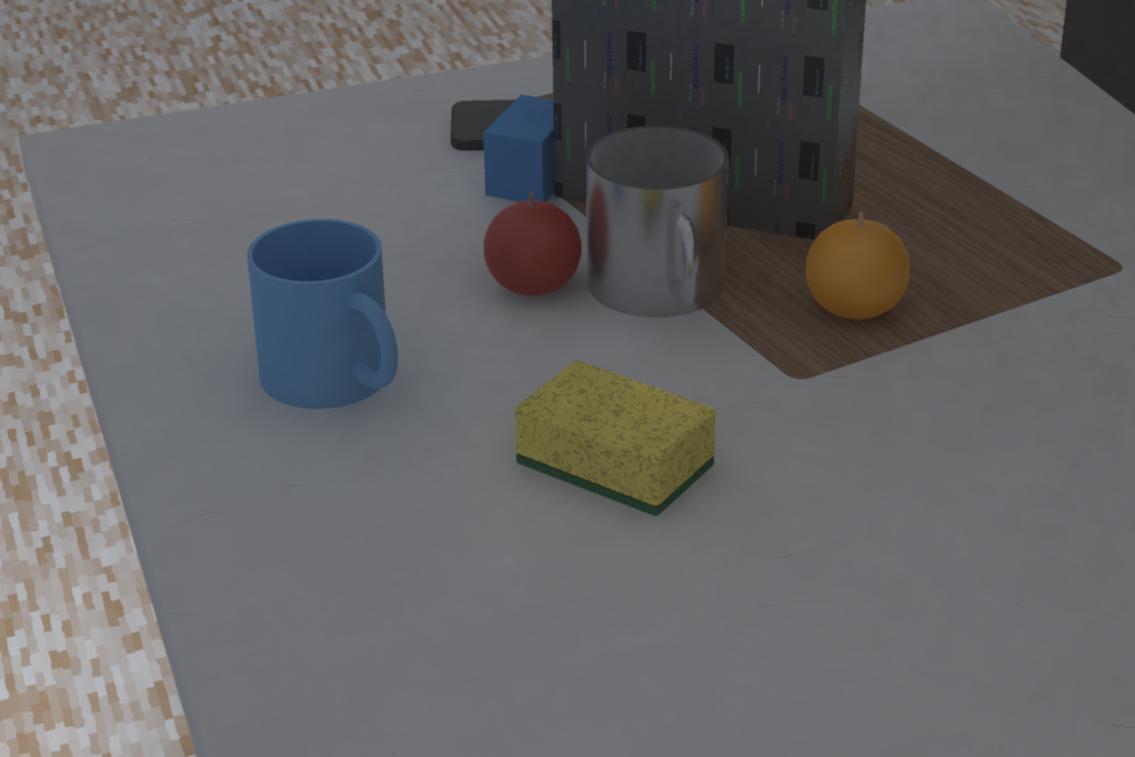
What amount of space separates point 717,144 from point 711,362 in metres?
0.147

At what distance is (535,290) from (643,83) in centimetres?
16.9

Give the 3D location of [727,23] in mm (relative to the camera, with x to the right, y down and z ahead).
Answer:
(103, -229, 1409)

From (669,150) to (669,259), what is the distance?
9.1cm

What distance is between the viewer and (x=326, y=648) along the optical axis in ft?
3.649

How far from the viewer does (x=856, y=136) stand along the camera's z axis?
4.851ft

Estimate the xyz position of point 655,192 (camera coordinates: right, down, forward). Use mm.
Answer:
(54, -114, 1337)

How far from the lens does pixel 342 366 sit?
4.226 ft

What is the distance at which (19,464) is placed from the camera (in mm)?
2752

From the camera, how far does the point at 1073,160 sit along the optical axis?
61.57 inches

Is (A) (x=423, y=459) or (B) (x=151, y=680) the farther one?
(B) (x=151, y=680)

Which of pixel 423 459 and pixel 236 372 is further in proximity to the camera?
pixel 236 372

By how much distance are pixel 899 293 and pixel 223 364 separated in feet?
1.380

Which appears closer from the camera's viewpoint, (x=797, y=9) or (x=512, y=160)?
(x=797, y=9)

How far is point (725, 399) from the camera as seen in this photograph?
4.280ft

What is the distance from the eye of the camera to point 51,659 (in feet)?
7.963

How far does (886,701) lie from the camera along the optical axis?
3.520 ft

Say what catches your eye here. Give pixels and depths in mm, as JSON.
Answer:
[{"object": "sponge", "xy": [615, 436], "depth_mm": 1202}]
